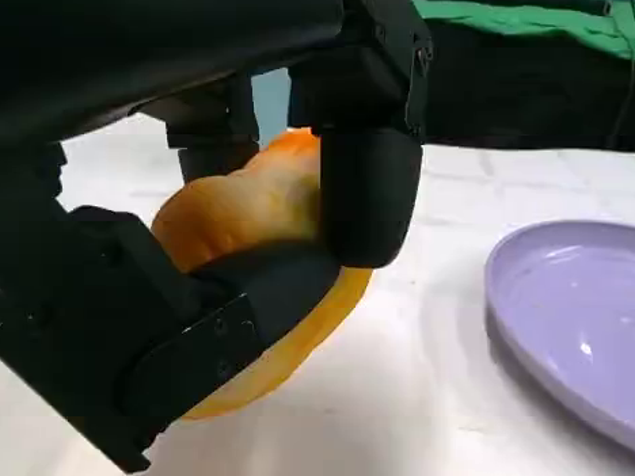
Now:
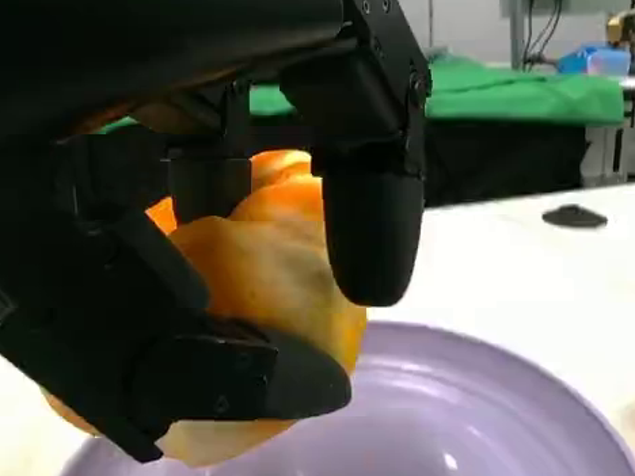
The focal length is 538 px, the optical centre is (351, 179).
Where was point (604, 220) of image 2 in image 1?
out of view
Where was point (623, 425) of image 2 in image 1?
out of view
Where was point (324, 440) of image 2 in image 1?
[632, 306]
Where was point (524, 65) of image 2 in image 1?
out of view
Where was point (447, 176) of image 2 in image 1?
out of view
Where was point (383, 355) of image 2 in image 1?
out of view
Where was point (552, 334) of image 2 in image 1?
out of view
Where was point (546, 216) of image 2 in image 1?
out of view
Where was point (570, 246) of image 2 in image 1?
out of view
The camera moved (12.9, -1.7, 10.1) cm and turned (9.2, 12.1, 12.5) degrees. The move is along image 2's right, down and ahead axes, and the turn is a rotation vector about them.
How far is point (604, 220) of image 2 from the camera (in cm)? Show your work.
In image 1: out of view, so can't triangulate
Depth ≈ 50.9 cm
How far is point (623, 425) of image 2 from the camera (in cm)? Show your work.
In image 1: out of view, so can't triangulate
Depth ≈ 24.1 cm
